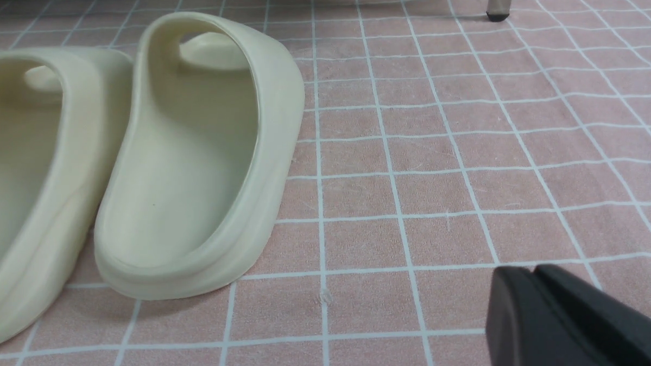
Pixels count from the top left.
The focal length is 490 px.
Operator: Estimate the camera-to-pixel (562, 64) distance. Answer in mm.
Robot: 443mm
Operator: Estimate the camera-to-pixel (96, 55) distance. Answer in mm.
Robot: 357mm
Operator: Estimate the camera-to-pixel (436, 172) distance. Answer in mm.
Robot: 346mm
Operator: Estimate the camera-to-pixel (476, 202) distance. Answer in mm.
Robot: 323mm
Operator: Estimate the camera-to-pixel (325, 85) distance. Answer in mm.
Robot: 432mm
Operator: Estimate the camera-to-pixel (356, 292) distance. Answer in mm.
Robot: 276mm
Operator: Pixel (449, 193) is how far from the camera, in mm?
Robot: 330mm
